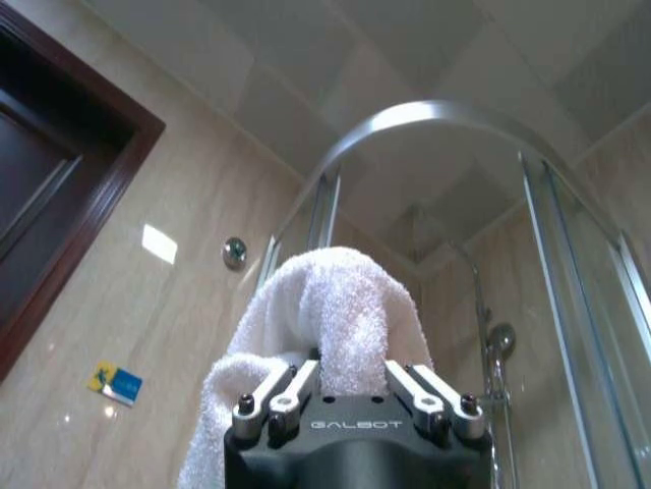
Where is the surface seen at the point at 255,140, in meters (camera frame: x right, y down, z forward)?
(-0.336, -0.373, 1.506)

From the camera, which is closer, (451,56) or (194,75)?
(451,56)

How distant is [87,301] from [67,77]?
2.229 ft

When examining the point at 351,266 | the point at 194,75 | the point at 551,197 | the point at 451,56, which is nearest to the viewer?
the point at 351,266

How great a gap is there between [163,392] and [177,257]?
0.356 m

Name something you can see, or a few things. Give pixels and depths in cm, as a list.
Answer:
- towel (342, 307): 19.7 cm

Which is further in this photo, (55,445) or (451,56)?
(451,56)

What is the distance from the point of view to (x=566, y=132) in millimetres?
1218

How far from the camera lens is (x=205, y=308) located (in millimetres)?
1159

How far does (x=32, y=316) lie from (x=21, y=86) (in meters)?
0.766

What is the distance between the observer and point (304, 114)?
137.8 centimetres

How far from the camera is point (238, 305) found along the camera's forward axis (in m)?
1.219

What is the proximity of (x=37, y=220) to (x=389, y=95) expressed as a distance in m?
1.259

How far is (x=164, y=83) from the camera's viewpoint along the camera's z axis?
1.439 metres

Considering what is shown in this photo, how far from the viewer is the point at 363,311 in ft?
0.651

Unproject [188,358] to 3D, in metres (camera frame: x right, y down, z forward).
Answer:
(-0.456, 0.260, 1.070)

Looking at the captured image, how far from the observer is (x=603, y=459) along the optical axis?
536 millimetres

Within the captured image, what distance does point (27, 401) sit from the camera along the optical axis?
33.71 inches
